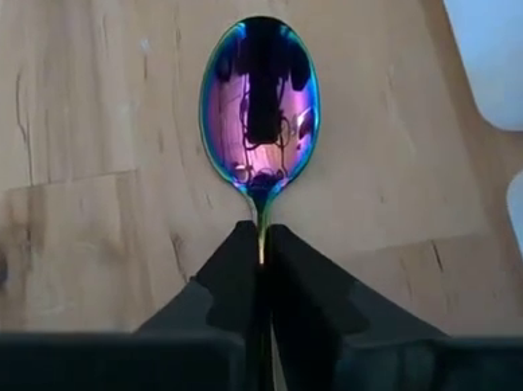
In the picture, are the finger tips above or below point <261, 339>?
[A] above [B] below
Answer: [A]
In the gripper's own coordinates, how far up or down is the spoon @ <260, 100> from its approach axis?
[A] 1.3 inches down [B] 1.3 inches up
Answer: [B]
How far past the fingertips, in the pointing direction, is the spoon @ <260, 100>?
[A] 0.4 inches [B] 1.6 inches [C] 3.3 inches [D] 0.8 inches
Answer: [A]
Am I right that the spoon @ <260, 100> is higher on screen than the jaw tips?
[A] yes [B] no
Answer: [A]
